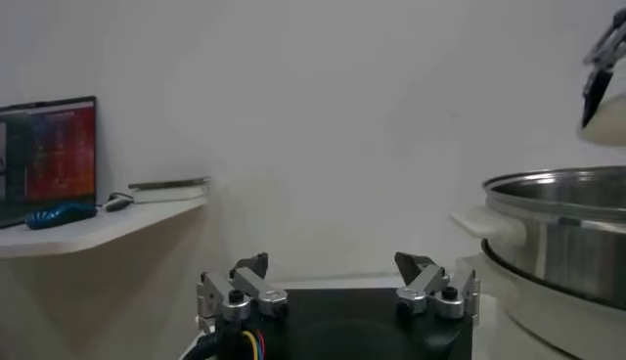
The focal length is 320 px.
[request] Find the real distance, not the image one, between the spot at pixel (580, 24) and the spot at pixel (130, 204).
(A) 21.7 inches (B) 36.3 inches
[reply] (B) 36.3 inches
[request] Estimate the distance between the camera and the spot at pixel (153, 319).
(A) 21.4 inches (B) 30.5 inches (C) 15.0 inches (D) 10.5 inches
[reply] (B) 30.5 inches
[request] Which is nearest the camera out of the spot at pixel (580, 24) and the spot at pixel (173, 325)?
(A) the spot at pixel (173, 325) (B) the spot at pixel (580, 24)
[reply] (B) the spot at pixel (580, 24)
